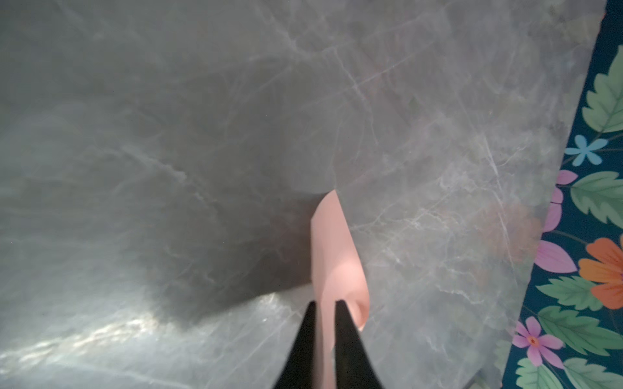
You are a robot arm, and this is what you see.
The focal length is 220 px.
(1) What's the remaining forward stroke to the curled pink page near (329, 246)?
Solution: ~0.8 inches
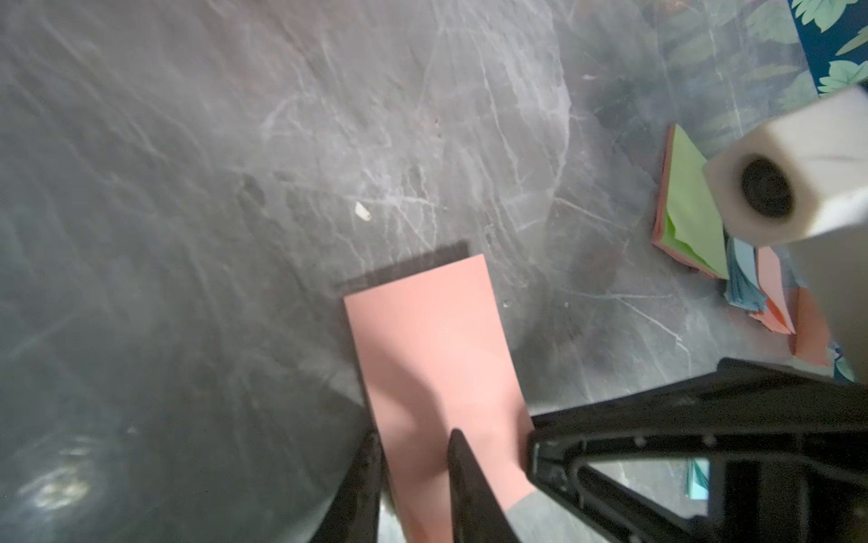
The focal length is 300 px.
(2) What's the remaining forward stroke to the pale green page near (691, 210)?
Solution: ~5.1 inches
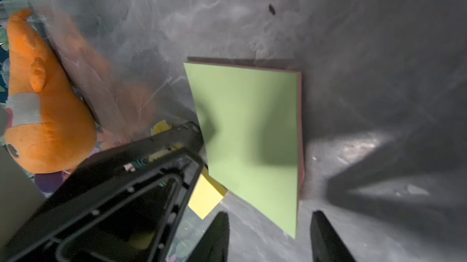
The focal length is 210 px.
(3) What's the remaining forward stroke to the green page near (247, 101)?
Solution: ~1.1 inches
